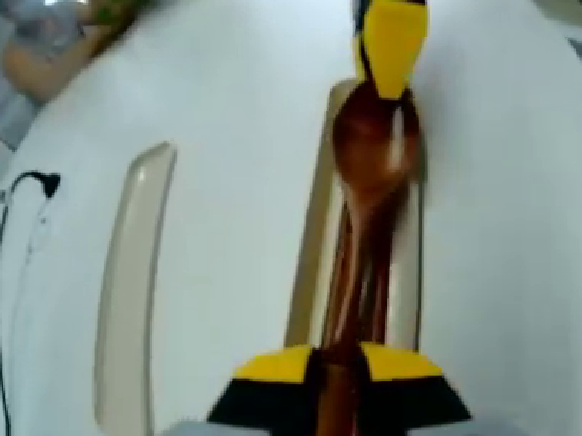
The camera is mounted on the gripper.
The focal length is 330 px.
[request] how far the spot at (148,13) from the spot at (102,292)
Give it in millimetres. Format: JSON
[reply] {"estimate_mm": 887}
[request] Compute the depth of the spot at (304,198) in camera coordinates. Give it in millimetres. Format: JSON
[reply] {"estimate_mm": 184}
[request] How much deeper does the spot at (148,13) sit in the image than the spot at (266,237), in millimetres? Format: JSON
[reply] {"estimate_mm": 560}
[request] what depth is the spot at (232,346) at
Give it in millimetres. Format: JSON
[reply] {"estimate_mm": 157}
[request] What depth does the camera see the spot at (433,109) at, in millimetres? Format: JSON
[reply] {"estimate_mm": 181}
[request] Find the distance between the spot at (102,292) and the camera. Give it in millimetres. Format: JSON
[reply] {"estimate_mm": 213}
